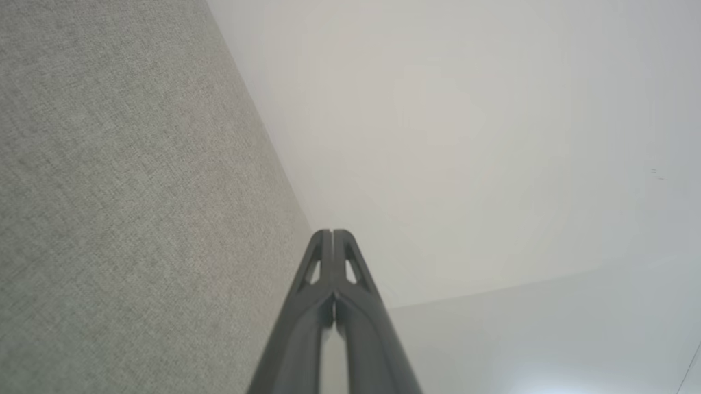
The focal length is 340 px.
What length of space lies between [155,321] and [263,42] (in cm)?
45.9

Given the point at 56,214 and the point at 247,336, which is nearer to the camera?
the point at 56,214

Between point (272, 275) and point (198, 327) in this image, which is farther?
point (272, 275)

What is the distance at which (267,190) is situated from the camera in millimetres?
365

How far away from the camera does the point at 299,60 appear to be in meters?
0.53

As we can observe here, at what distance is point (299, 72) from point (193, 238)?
0.39 meters

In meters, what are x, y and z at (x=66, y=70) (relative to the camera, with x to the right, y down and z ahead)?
(-0.148, -0.066, 0.164)

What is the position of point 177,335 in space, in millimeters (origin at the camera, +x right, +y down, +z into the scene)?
(-102, 82, 198)

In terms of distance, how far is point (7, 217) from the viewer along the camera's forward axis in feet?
0.42

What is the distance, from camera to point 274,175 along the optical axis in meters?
0.40

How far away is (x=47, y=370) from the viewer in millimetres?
133

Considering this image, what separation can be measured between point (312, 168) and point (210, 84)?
1.149 ft

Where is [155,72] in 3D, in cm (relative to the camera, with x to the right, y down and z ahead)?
(-13.9, -8.9, 23.0)

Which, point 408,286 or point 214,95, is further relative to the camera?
point 408,286

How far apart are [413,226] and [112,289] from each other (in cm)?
58.1

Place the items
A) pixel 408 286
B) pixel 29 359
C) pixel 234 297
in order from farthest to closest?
pixel 408 286 → pixel 234 297 → pixel 29 359

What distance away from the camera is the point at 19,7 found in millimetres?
145

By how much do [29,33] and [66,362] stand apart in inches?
6.11

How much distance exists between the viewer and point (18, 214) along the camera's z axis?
0.433 feet

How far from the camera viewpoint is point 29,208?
0.14 m

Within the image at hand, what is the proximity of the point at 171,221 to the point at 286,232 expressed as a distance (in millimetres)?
179

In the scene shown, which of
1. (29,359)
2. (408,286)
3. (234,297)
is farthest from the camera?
(408,286)

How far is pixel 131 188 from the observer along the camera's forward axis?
0.19 m
